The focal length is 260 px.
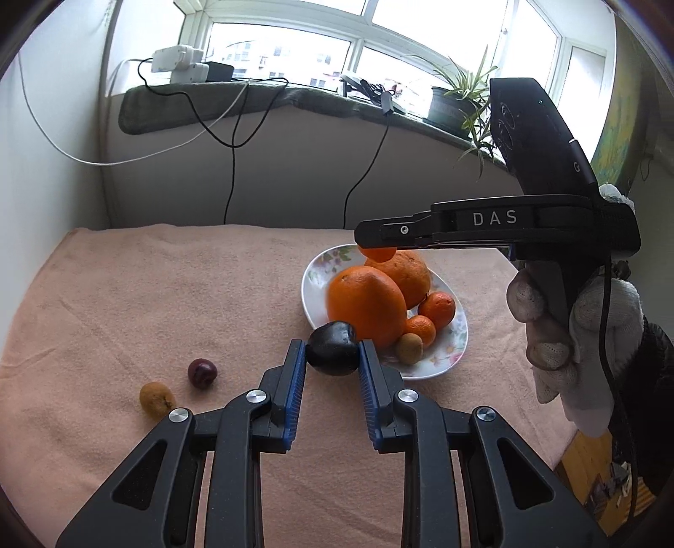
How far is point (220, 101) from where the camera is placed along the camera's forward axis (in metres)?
0.317

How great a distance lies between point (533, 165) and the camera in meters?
0.103

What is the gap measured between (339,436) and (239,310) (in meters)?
0.145

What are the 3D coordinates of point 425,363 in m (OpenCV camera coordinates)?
(0.083, 0.075, 0.210)

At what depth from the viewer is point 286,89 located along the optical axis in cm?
34.2

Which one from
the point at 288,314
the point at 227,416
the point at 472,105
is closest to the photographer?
the point at 227,416

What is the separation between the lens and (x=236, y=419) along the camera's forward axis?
66 millimetres

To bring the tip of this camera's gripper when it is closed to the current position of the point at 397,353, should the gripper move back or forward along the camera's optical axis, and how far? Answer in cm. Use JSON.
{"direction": "forward", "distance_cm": 7.5}

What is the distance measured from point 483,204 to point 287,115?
390 mm

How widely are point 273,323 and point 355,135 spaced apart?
0.374m

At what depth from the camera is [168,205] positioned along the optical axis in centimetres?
40.1

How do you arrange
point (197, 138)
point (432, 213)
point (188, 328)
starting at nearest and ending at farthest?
point (432, 213), point (188, 328), point (197, 138)

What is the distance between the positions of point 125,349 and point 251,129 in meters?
0.373

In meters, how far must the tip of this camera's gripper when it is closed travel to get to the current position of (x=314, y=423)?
0.084

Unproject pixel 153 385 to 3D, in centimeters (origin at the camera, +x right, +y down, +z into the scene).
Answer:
(-12.5, 7.4, 13.8)

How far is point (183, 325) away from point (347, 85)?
2.751ft

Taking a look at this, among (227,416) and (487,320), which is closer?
(227,416)

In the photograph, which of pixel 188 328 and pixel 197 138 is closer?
pixel 188 328

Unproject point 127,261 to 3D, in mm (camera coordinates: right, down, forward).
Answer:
(-241, -22, 235)

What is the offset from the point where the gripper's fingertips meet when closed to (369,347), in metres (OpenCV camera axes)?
(0.017, -0.004, -0.018)

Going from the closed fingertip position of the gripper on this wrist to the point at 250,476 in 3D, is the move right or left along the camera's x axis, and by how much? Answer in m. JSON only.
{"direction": "left", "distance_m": 0.019}

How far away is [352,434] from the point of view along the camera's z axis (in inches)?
6.67

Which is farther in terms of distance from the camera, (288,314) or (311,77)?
(311,77)

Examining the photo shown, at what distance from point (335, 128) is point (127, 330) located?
0.436 meters

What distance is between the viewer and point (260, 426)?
68mm

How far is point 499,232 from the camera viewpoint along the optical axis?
3.71 inches

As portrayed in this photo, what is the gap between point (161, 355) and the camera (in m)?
0.176
